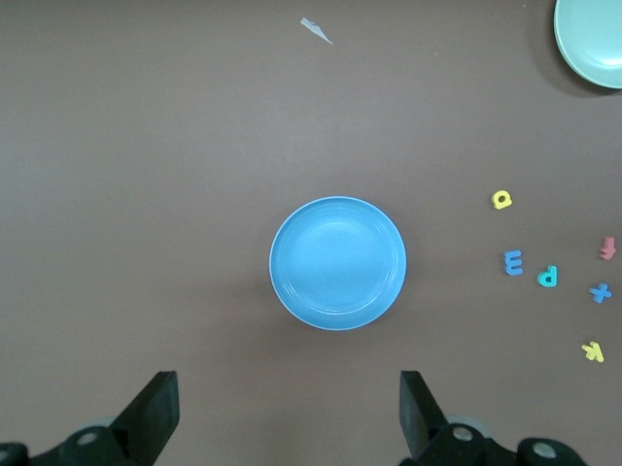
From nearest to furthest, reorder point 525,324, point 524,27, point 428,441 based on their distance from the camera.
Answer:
point 428,441 → point 524,27 → point 525,324

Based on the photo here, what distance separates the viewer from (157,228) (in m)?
0.56

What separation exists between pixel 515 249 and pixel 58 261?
690mm

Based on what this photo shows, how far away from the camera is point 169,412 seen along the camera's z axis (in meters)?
0.14

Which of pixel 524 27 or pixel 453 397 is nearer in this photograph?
pixel 524 27

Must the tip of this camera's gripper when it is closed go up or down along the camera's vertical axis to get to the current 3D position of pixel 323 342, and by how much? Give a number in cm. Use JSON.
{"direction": "down", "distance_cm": 10.0}

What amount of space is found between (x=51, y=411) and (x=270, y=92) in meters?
0.60

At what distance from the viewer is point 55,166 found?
54.8 cm

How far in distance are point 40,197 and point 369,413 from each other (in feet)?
1.97

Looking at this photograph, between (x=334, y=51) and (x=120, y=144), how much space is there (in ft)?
1.10

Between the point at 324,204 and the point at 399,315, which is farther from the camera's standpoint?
the point at 399,315

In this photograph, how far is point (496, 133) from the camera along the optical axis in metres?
0.54

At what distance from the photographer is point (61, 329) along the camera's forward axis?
1.895 ft

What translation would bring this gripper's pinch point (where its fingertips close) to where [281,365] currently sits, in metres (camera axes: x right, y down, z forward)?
(-0.040, 0.137, 0.420)

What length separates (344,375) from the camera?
0.59 m

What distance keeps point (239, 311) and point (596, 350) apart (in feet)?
1.82

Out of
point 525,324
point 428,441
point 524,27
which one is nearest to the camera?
point 428,441

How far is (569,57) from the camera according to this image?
0.51m

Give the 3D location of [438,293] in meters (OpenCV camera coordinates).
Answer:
(0.190, 0.086, 0.572)

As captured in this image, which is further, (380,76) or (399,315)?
(399,315)

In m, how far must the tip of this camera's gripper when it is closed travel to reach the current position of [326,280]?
0.40

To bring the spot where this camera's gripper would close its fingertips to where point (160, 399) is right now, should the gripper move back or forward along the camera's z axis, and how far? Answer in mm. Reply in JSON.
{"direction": "back", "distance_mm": 31}

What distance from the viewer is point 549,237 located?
22.12 inches

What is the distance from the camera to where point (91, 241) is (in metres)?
0.56

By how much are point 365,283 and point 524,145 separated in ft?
1.01

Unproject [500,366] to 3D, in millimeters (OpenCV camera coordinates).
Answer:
(291, 203, 585)

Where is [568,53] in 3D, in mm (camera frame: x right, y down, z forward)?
(349, -252, 512)
